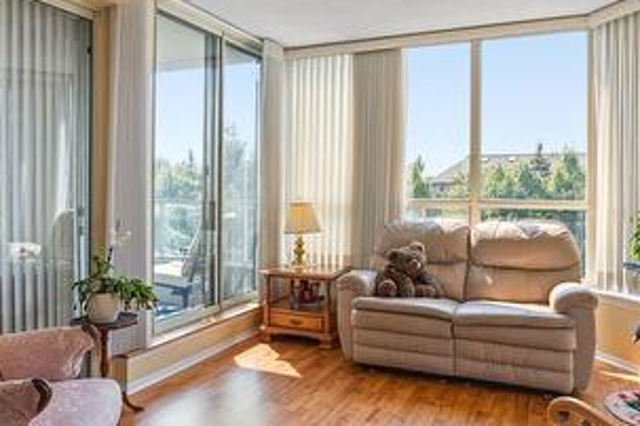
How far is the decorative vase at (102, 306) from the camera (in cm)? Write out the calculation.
Edge pixels: (86, 308), (123, 308)
True span ≈ 18.5 cm
Span in pixels = 123 − 86 = 37 px
Focal length ≈ 520 px
Distance from the camera = focal length × true span ÷ span in pixels = 520 × 18.5 ÷ 37 = 260.0 cm
